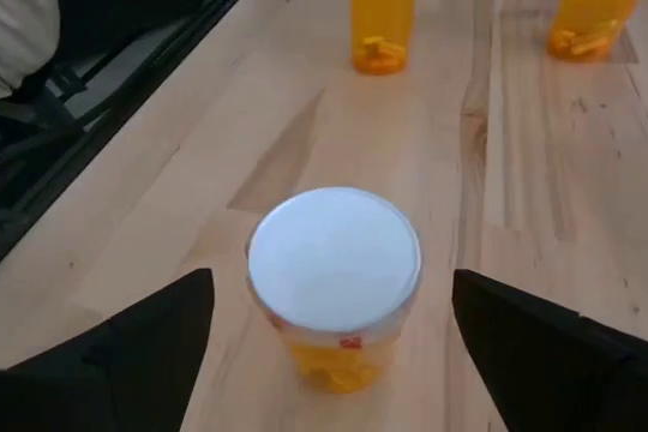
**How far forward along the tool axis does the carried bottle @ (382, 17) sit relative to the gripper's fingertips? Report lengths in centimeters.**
About 17.3 cm

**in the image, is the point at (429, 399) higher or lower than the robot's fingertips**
Lower

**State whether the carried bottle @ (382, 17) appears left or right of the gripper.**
Right

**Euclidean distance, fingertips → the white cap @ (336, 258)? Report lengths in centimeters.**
About 1.1 cm

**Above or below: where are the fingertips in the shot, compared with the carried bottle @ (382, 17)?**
Below

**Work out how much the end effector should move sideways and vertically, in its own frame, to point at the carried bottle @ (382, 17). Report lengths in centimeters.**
3.8 cm right, 8.7 cm up

